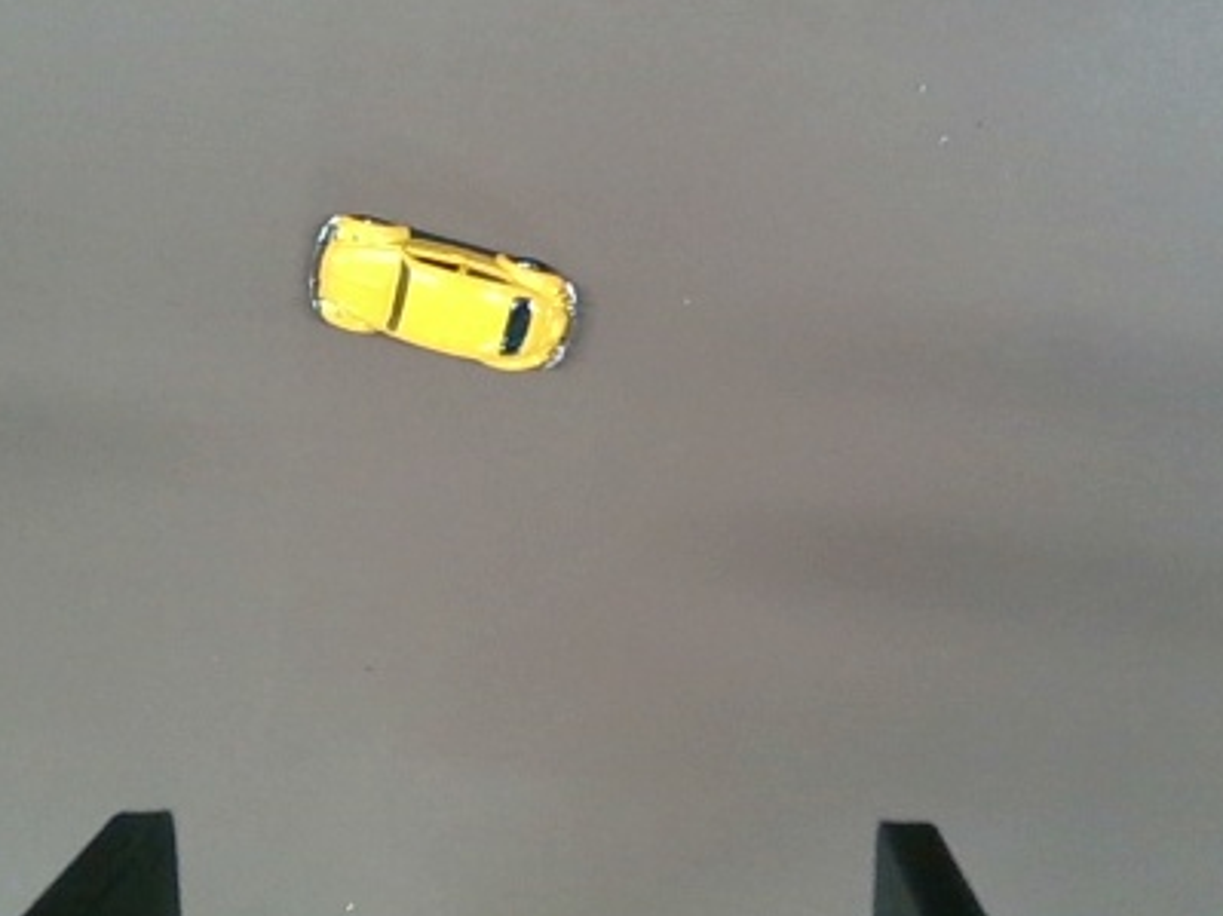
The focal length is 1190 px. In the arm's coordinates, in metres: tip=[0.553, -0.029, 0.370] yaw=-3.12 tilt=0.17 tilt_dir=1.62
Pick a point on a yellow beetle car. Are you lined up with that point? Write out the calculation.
Yellow beetle car: pixel (393, 280)
Going straight down, the gripper lands at: (575, 312)
Error right in the image ≈ -0.073 m
Error up in the image ≈ 0.019 m
Image right, in the arm's axes = (cos(yaw), sin(yaw)) = (cos(-3.12), sin(-3.12)) = (-1.000, -0.022)
Image up, in the arm's axes = (-sin(yaw), cos(yaw)) = (0.022, -1.000)
Move = error right × image right + error up × image up = -0.073 × (-1.000, -0.022) + 0.019 × (0.022, -1.000) = (0.073, -0.017) m
Goal = tip + move = (0.553, -0.029) + (0.073, -0.017) = (0.626, -0.046) m
Length of the move = √(0.073² + (-0.017)²) = 0.075 m
Lined up (within 0.02 m)? 0.075 ≥ 0.02, so no
